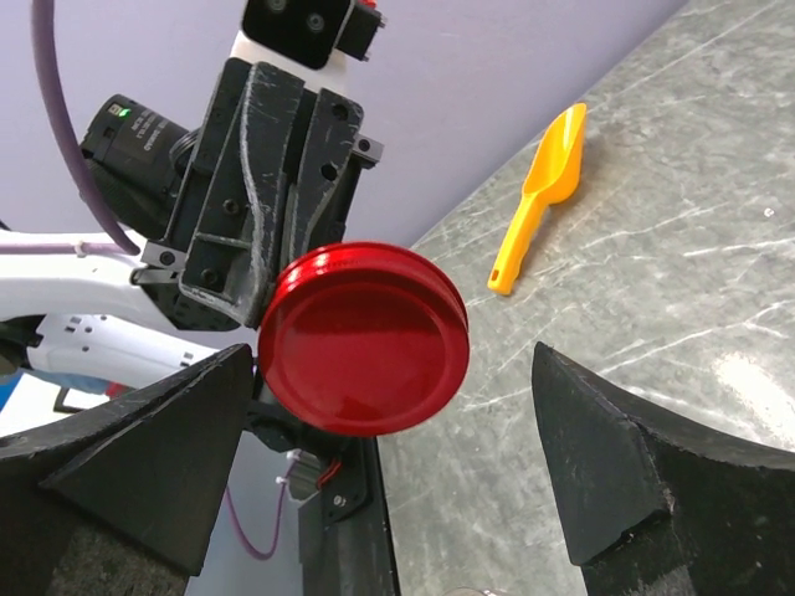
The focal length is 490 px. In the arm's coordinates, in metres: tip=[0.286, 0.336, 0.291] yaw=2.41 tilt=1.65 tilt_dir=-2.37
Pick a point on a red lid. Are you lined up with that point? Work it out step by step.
Red lid: pixel (365, 335)
Spot straight below the gripper: (389, 356)
Gap right in the image ~ 0.004 m
Gap up in the image ~ -0.003 m
Image right, in the arm's axes = (cos(yaw), sin(yaw)) = (cos(2.41), sin(2.41)) = (-0.744, 0.668)
Image up, in the arm's axes = (-sin(yaw), cos(yaw)) = (-0.668, -0.744)
Move = gap right * image right + gap up * image up = 0.004 * (-0.744, 0.668) + (-0.003) * (-0.668, -0.744) = (-0.001, 0.005) m
New position = tip + move = (0.286, 0.336) + (-0.001, 0.005) = (0.285, 0.341) m
Distance to move = sqrt((-0.001)**2 + 0.005**2) = 0.005 m
Lined up (within 0.02 m)? 0.005 < 0.02, so yes
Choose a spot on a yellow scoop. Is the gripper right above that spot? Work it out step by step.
Yellow scoop: pixel (553, 176)
Spot straight below the gripper: (389, 356)
Gap right in the image ~ 0.015 m
Gap up in the image ~ 0.374 m
Image right, in the arm's axes = (cos(yaw), sin(yaw)) = (cos(2.41), sin(2.41)) = (-0.744, 0.668)
Image up, in the arm's axes = (-sin(yaw), cos(yaw)) = (-0.668, -0.744)
Move = gap right * image right + gap up * image up = 0.015 * (-0.744, 0.668) + 0.374 * (-0.668, -0.744) = (-0.261, -0.268) m
New position = tip + move = (0.286, 0.336) + (-0.261, -0.268) = (0.025, 0.068) m
Distance to move = sqrt((-0.261)**2 + (-0.268)**2) = 0.374 m
Lined up (within 0.02 m)? 0.374 >= 0.02, so no
